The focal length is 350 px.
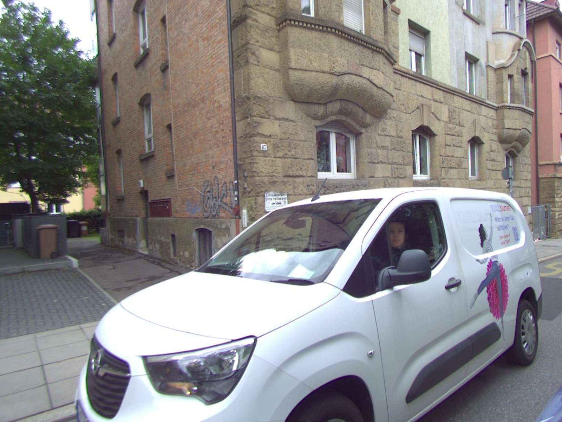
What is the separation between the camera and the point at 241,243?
10.9 feet

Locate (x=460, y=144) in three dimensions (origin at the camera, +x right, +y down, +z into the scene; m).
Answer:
(6.67, -2.36, 12.58)

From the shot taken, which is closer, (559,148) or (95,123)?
(95,123)

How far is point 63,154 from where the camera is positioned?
737 inches

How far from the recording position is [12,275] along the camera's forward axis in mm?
8400

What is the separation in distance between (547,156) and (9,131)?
29.2 metres

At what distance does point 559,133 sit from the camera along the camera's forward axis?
2132cm

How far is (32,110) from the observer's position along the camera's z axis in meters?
15.2

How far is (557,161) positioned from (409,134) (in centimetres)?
1693

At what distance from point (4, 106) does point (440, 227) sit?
17.5 meters

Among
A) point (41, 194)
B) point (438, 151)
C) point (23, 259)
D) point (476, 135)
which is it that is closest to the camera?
point (23, 259)

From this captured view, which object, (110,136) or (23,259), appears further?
(110,136)

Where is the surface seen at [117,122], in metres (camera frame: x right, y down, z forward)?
(-6.79, -3.54, 14.91)

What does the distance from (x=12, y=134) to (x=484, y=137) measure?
20.7 m

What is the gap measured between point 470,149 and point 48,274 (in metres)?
14.8

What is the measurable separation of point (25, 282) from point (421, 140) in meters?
12.0

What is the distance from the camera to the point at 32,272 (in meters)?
8.74

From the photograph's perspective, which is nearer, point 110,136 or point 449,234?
point 449,234

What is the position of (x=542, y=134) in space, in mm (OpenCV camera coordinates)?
(16630, -4669, 21313)

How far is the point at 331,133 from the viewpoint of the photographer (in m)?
8.79

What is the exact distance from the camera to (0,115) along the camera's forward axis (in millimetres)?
14598

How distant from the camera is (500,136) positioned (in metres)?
15.0

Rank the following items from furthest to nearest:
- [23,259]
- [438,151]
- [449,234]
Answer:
1. [438,151]
2. [23,259]
3. [449,234]
